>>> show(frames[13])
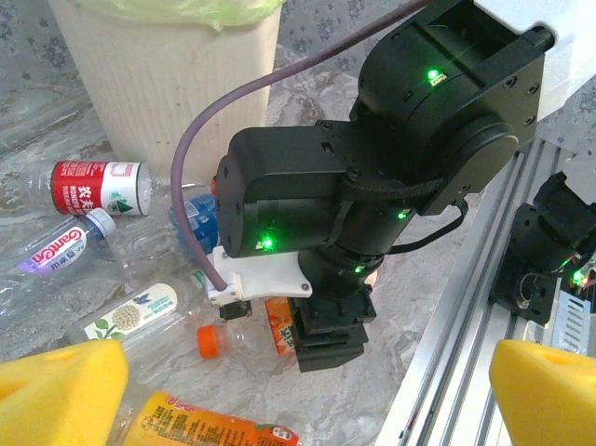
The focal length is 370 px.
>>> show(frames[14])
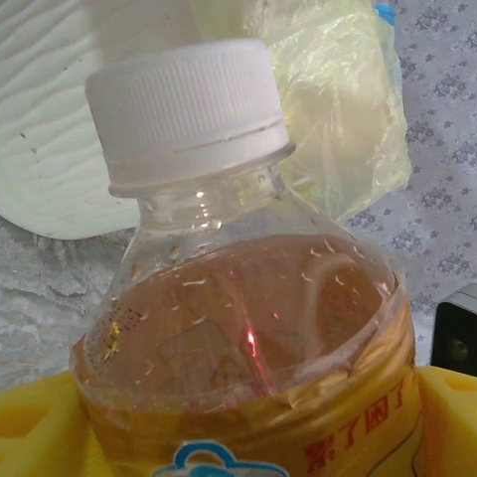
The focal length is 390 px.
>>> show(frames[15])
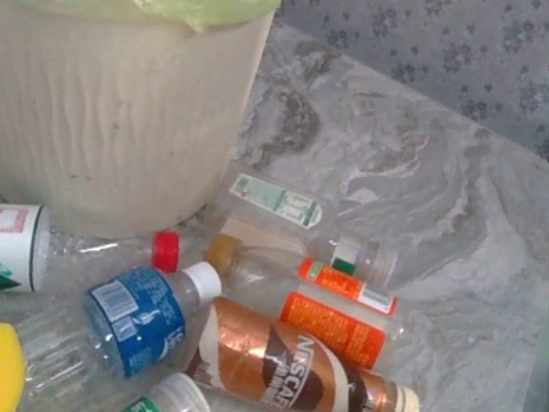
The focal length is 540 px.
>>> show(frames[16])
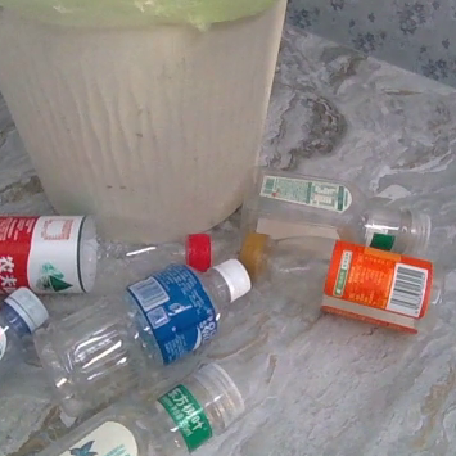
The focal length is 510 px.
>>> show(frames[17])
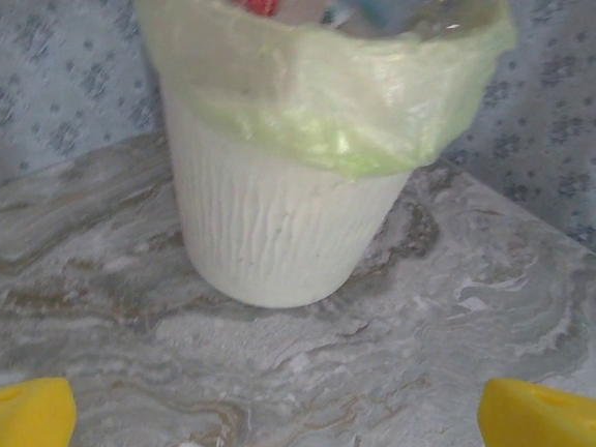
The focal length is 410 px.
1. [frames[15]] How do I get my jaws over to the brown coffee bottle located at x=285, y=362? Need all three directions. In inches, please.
0.1 inches to the left, 8.0 inches down, 7.4 inches forward.
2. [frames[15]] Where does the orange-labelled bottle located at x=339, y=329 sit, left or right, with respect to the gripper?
Right.
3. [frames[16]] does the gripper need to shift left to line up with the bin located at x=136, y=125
Yes.
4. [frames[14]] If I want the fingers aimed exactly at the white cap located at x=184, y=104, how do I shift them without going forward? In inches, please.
0.6 inches to the left, 2.5 inches up.
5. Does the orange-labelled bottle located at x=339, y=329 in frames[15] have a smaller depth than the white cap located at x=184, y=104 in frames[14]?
No.
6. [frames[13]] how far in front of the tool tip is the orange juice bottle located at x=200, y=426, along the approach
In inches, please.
4.3 inches.
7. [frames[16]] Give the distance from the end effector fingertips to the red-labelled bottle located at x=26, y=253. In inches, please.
12.9 inches.
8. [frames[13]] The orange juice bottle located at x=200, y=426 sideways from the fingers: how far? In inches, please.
3.1 inches to the left.
